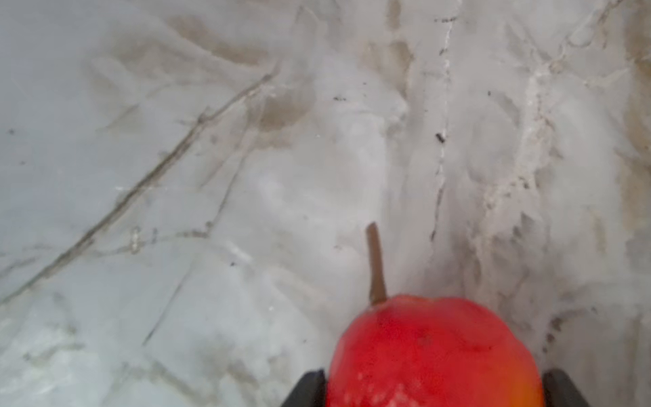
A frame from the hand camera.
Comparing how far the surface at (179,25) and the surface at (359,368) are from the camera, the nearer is the surface at (359,368).
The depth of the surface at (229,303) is 0.120 m.
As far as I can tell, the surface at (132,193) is 0.125 m from the camera.
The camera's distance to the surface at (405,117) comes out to 0.117 m.
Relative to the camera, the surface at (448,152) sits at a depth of 0.114 m.
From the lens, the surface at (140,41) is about 0.129 m away.
